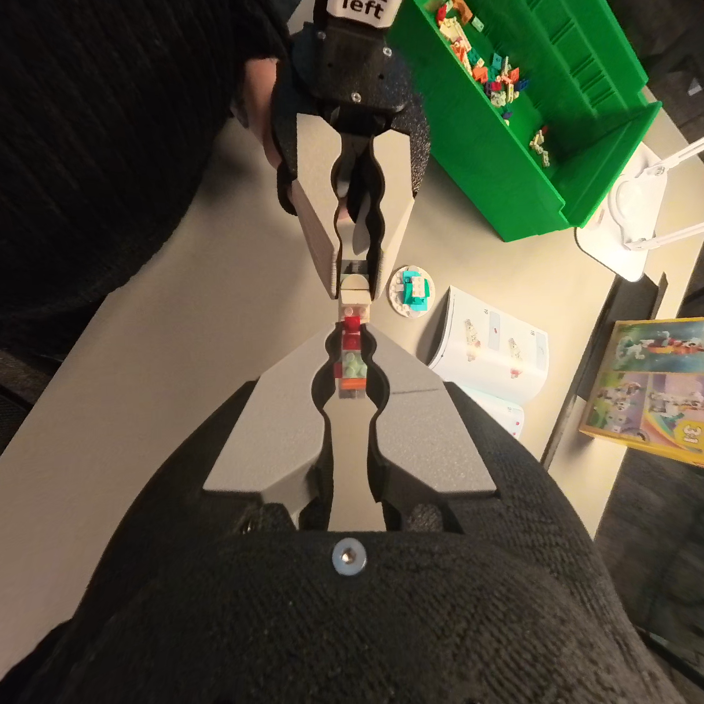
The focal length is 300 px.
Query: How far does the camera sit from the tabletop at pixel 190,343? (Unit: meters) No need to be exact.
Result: The depth is 0.29m.
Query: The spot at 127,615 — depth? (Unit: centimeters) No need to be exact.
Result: Around 4cm.
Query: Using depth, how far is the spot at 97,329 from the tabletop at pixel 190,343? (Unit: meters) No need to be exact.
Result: That's roughly 0.08m.
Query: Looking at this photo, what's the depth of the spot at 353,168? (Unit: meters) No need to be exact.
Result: That's 0.20m.
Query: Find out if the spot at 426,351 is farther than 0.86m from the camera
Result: no
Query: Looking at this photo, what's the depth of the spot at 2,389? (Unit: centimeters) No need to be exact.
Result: Around 33cm.
